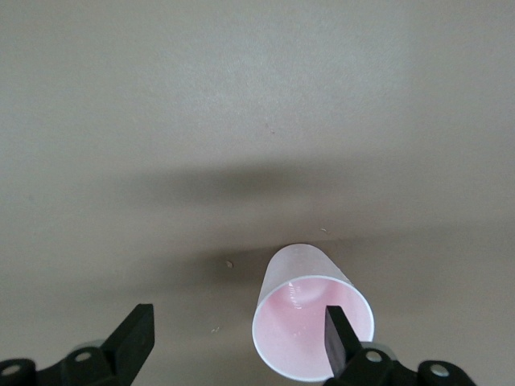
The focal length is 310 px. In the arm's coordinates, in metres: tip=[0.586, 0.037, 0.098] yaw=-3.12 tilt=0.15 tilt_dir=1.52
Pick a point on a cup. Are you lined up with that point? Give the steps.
Cup: at (283, 338)
Going straight down, the gripper lands at: (249, 240)
Gap right in the image ≈ 0.027 m
Gap up in the image ≈ -0.058 m
Image right, in the arm's axes = (cos(yaw), sin(yaw)) = (cos(-3.12), sin(-3.12)) = (-1.000, -0.022)
Image up, in the arm's axes = (-sin(yaw), cos(yaw)) = (0.022, -1.000)
Move = gap right × image right + gap up × image up = 0.027 × (-1.000, -0.022) + (-0.058) × (0.022, -1.000) = (-0.028, 0.057) m
Target = tip + move = (0.586, 0.037) + (-0.028, 0.057) = (0.558, 0.094) m
Length of the move = √((-0.028)² + 0.057²) = 0.064 m
Lined up (within 0.02 m)? 0.064 ≥ 0.02, so no
